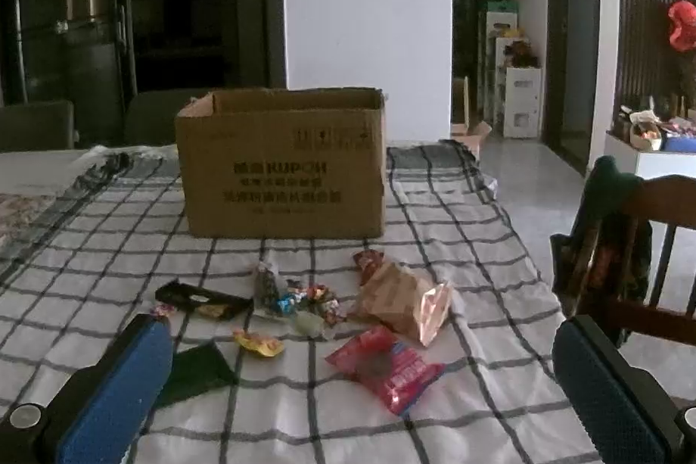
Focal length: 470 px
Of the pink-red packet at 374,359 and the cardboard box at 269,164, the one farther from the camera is the cardboard box.
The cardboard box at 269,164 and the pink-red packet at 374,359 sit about 10.0 inches from each other.
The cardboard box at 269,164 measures 9.0 inches across.
